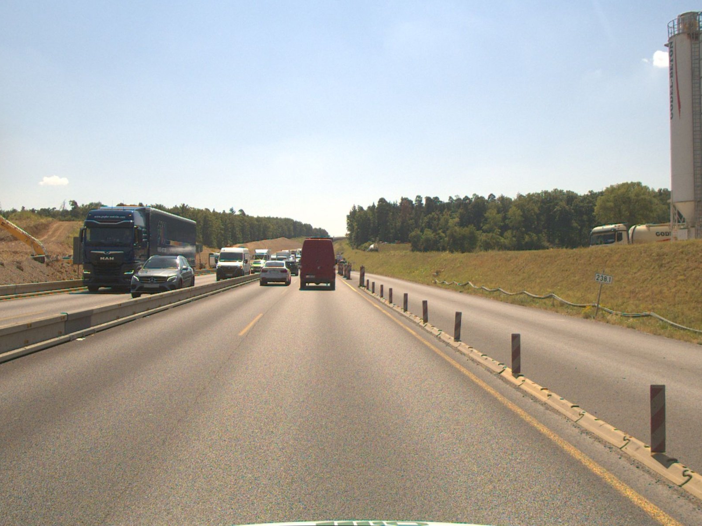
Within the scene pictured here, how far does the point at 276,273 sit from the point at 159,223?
8.13 meters

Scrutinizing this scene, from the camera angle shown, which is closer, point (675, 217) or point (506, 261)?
point (506, 261)

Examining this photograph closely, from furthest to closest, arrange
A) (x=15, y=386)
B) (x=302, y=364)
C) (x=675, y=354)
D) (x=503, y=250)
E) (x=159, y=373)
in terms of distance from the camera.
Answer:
(x=503, y=250) → (x=675, y=354) → (x=302, y=364) → (x=159, y=373) → (x=15, y=386)

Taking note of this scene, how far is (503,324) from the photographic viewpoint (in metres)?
17.9

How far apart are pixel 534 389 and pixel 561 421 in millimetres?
1637

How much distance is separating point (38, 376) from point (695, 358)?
1021 cm

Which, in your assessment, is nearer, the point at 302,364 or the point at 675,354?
the point at 302,364

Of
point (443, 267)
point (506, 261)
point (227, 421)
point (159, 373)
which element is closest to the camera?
point (227, 421)

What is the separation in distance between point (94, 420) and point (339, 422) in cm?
234

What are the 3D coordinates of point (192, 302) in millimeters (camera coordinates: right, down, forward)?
(-5749, 1368, 25543)

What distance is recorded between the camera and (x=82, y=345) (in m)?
12.5

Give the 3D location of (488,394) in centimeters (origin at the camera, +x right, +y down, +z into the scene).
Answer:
(161, 147, 834)

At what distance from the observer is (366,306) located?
2434 centimetres

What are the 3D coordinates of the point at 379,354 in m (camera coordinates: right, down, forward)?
(0.46, 1.43, 11.58)

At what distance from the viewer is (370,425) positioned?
6705mm

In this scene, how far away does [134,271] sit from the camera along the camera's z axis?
109 ft

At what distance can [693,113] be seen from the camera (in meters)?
53.3

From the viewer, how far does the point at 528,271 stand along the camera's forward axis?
42794mm

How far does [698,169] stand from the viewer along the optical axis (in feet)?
175

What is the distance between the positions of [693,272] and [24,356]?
21.7 metres

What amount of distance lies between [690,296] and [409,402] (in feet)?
59.5

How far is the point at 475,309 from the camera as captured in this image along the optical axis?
23211 millimetres

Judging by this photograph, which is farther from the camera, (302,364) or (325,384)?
(302,364)
